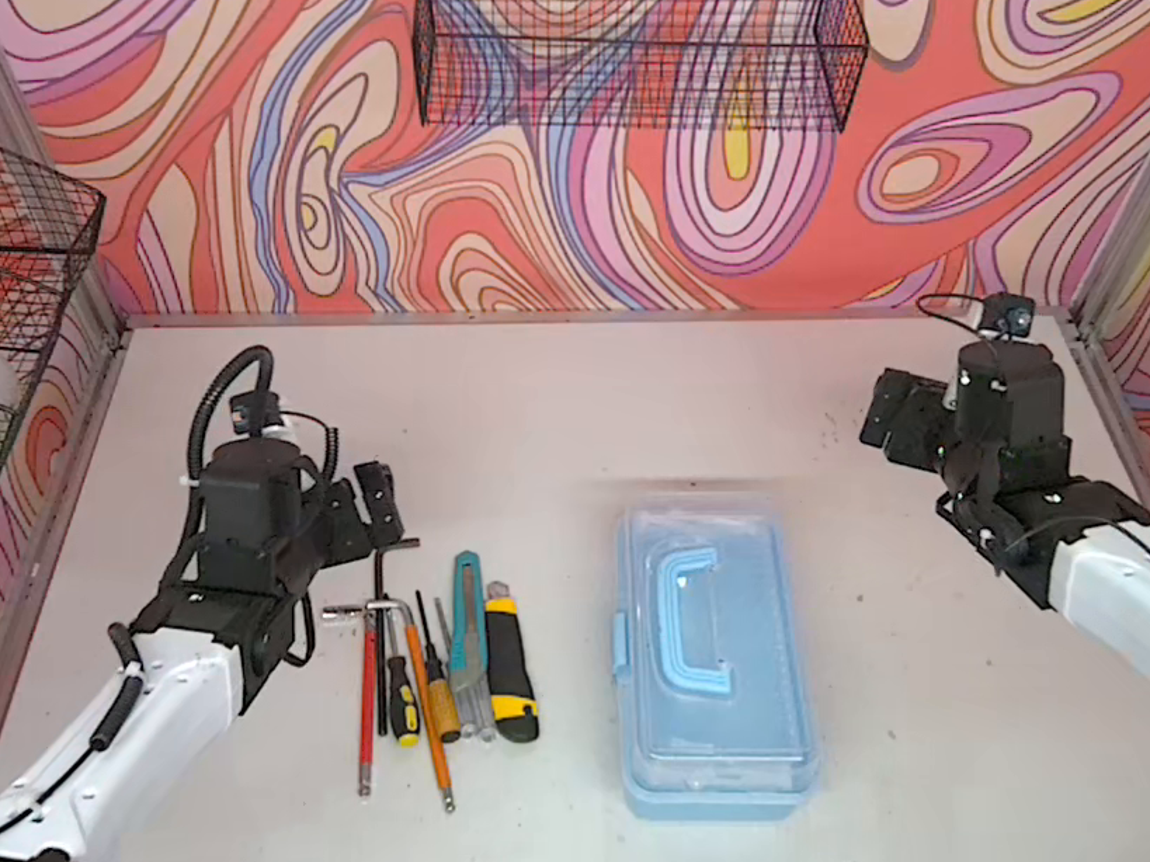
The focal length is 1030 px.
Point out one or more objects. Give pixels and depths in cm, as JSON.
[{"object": "teal utility knife", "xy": [469, 593], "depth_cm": 98.4}, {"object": "clear tool box lid", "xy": [711, 663], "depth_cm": 81.5}, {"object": "blue plastic tool box", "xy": [712, 677], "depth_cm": 81.1}, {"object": "red handled hex key", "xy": [368, 660], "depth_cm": 94.1}, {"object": "orange handled hex key", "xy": [407, 624], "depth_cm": 97.1}, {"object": "orange handled screwdriver", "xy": [445, 691], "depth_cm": 90.7}]
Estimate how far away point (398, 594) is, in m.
0.992
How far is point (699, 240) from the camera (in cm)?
120.9
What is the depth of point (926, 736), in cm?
91.0
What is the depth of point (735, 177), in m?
1.146
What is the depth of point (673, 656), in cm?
82.2
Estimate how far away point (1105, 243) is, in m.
1.216
